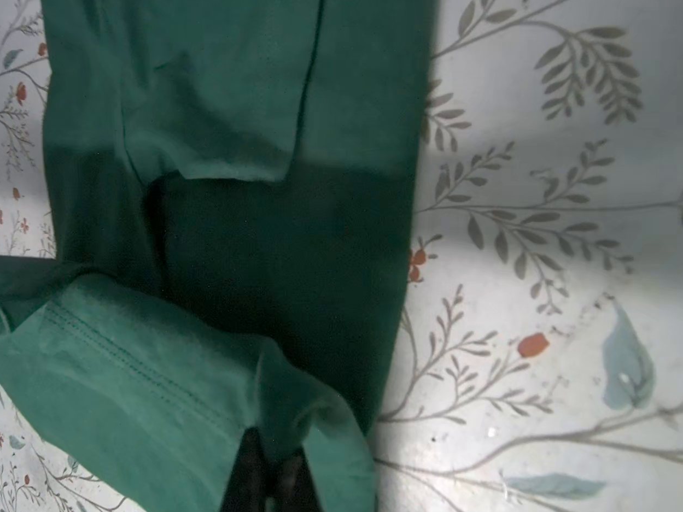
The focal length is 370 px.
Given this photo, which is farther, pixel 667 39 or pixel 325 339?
pixel 325 339

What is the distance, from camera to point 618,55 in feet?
0.41

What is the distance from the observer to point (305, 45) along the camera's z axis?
0.471 feet

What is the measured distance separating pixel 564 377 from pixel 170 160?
0.18m

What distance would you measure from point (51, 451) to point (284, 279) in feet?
0.93

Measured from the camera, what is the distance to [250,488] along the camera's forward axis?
70 mm

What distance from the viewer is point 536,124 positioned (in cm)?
13.3

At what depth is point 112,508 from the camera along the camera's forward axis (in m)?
0.25

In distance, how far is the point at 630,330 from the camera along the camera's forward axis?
133 mm

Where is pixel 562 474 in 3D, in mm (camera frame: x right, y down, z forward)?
(73, 69, 145)

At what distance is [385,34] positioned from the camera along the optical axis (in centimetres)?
13.9

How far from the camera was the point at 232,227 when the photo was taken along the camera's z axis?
16.7 centimetres

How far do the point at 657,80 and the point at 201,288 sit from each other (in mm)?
180

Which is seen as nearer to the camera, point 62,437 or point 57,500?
point 62,437

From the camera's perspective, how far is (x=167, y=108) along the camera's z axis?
6.40 inches

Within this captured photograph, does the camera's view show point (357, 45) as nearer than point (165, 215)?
Yes

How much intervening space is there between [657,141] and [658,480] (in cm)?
9.6

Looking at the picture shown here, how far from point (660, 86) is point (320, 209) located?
0.11m

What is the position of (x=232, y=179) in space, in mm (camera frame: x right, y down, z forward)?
(-51, -33, 164)

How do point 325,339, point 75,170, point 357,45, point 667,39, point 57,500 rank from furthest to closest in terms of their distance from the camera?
point 57,500 > point 75,170 > point 325,339 > point 357,45 > point 667,39

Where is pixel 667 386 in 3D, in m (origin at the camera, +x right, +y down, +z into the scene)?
(0.095, 0.036, 0.132)

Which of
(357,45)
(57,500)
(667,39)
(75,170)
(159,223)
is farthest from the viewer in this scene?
(57,500)

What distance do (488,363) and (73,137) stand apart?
250 millimetres
